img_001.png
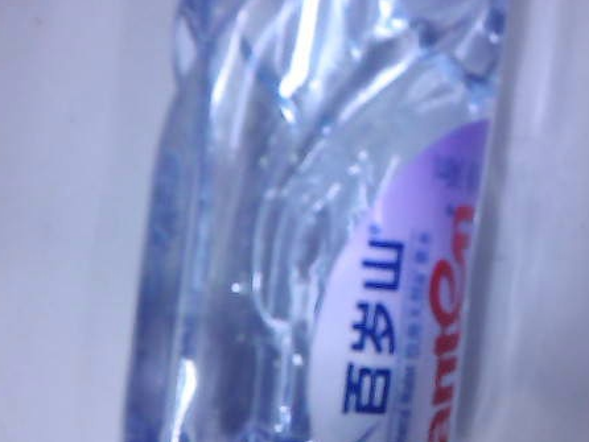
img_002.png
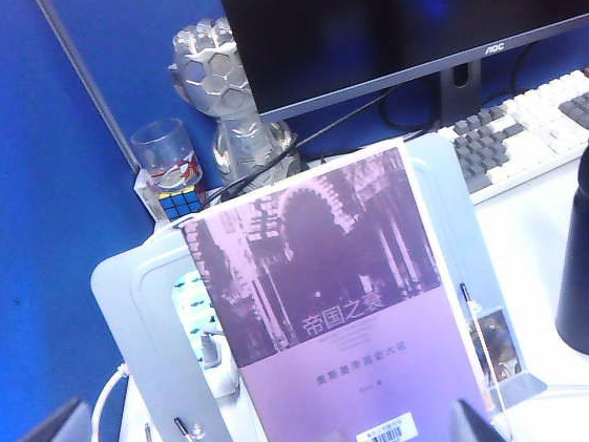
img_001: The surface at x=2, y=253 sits 162 mm from the camera.
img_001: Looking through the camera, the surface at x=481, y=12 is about 128 mm away.
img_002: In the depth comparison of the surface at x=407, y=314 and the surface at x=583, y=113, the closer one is the surface at x=407, y=314.
